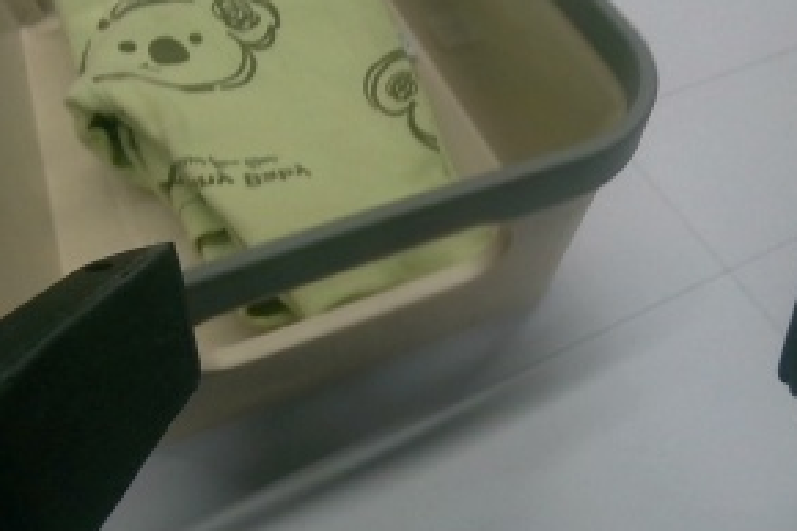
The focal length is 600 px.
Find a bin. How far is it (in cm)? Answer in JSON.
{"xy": [1, 207], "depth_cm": 19.0}
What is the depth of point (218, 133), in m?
0.20
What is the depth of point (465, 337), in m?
0.21
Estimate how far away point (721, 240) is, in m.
0.24
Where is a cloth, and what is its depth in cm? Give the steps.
Position in the image: (248, 103)
Edges: (85, 141), (398, 38)
Size in pixels = sqrt((398 - 85)**2 + (141 - 38)**2) = 330 px
Real size ~ 12.3 cm
Depth = focal length * real size / size in pixels = 600 * 12.3 / 330 = 22.4 cm
